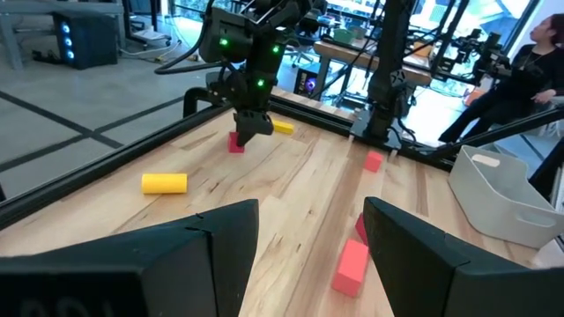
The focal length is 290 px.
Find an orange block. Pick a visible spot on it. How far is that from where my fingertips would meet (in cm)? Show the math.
Where the fingertips would meet: at (311, 211), depth ≈ 11.0 cm
Orange block: at (351, 268), depth ≈ 34.6 cm
Forward = object depth − fingertip depth = 34.6 − 11.0 = 23.6 cm
Right of the fingertips ≈ 7.0 cm
Down from the fingertips ≈ 11.1 cm
Total distance = √(forward² + right² + down²) = √(23.6² + 7.0² + 11.1²) = 27.0 cm
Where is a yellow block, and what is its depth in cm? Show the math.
Position in the image: (157, 183)
Edge pixels: (142, 183), (187, 183)
Size in the image = 187 − 142 = 45 px
Real size ≈ 6.2 cm
Distance from the camera = focal length × real size / size in the image = 290 × 6.2 / 45 = 40.0 cm
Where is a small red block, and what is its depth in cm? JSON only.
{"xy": [235, 149], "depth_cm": 56.5}
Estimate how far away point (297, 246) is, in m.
0.40
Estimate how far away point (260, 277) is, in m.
0.34
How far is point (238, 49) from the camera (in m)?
0.42
